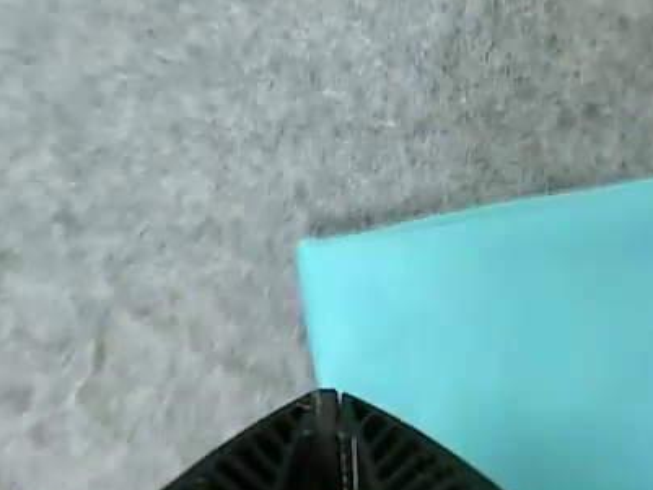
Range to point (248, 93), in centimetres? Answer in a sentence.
Relative to the camera, point (248, 93) sits at a depth of 20.7 centimeters.
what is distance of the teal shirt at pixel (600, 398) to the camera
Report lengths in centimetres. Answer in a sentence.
The camera is separated from the teal shirt at pixel (600, 398) by 19.4 centimeters.
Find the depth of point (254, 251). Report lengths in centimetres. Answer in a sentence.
Point (254, 251) appears at a camera distance of 21.6 centimeters.
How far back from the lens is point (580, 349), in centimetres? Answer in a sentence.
Measured from the camera, point (580, 349) is 19.4 centimeters away.
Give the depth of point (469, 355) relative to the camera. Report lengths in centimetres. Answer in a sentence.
Point (469, 355) is at a depth of 19.5 centimeters.
